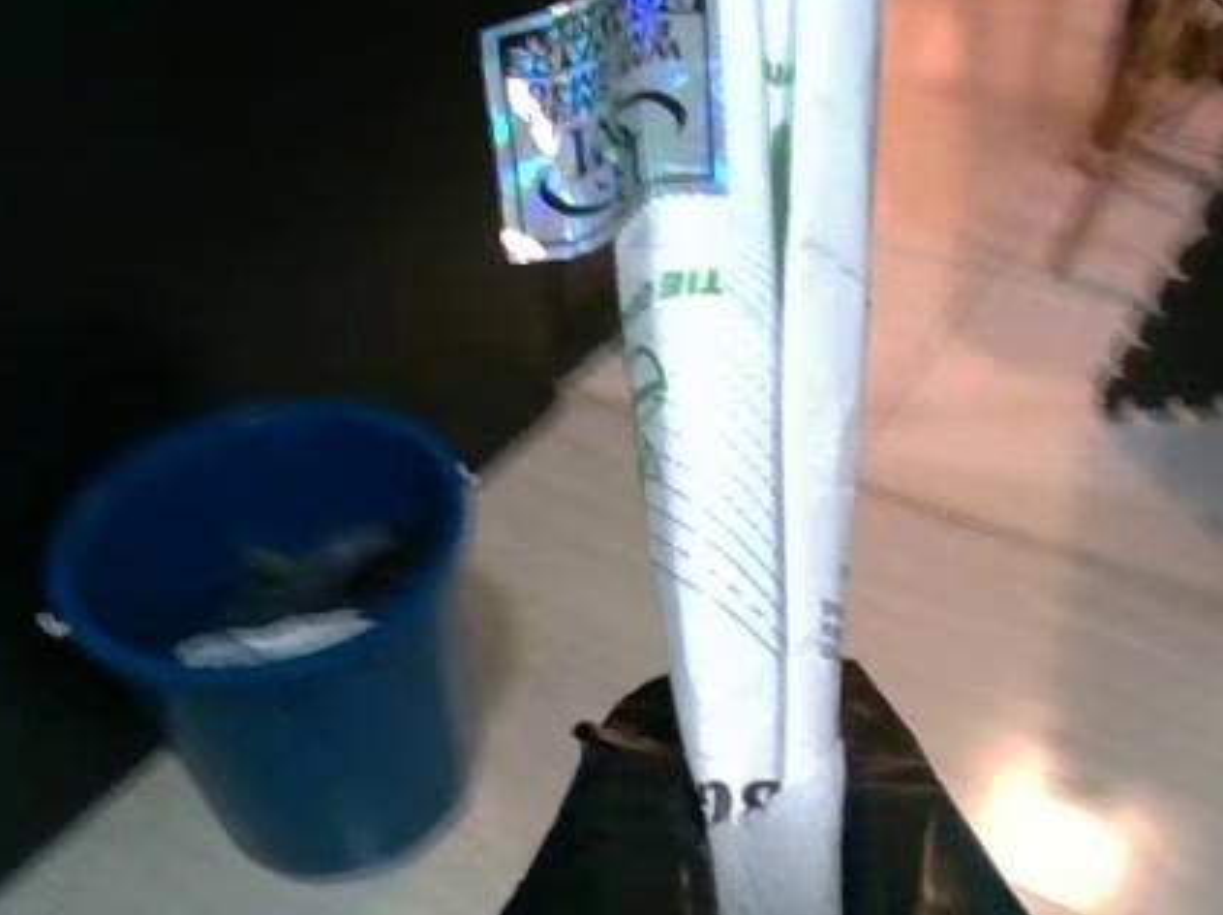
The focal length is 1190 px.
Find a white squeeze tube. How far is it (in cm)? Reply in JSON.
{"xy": [695, 257], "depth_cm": 8.7}
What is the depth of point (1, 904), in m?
0.931
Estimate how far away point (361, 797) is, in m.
0.873
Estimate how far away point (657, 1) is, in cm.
8.7
